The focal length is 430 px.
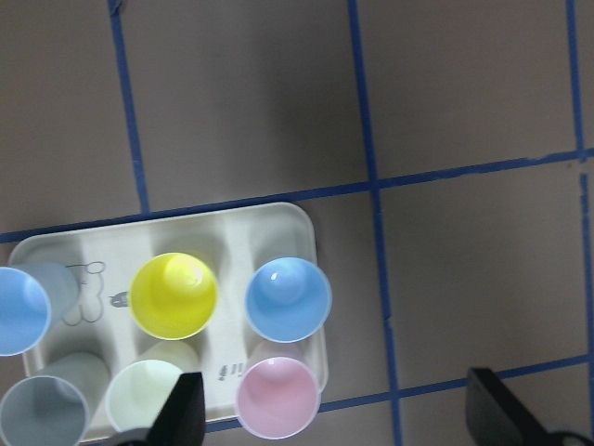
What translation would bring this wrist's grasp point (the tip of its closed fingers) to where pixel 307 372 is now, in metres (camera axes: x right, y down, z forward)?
(-0.005, 0.085, 0.258)

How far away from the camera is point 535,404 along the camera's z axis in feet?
1.72

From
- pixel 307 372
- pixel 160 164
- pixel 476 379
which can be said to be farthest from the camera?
pixel 160 164

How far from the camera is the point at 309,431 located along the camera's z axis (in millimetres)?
500

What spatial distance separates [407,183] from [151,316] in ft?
0.99

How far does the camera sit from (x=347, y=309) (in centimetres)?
49.1

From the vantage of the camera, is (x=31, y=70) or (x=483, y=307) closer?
(x=31, y=70)

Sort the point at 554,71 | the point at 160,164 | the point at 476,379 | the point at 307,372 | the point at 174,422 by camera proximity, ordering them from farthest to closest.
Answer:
the point at 554,71, the point at 160,164, the point at 307,372, the point at 476,379, the point at 174,422

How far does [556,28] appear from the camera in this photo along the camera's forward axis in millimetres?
480

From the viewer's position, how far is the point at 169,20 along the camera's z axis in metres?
0.44

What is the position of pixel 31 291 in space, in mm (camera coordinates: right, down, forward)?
(-265, 66, 424)

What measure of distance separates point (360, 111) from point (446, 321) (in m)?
0.26

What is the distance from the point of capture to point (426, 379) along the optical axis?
1.669ft

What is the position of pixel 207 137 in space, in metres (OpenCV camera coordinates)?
(-0.098, -0.092, 0.458)

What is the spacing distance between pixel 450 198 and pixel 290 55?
0.24 meters

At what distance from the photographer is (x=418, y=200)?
0.49m

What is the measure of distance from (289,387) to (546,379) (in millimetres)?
324

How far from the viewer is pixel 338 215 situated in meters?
0.48

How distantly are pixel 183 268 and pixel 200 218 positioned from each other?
56 mm

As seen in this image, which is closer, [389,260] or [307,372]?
[307,372]

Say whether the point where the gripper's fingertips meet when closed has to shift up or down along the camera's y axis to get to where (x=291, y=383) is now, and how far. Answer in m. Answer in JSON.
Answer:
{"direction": "down", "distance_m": 0.101}

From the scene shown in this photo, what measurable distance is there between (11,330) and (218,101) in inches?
11.67

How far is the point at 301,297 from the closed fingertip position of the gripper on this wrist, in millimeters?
285

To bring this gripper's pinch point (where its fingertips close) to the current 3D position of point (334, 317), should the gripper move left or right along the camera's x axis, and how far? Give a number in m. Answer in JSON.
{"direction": "right", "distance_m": 0.027}

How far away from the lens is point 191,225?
460mm

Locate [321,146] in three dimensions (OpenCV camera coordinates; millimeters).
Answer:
(24, -86, 470)

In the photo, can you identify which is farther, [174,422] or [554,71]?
[554,71]
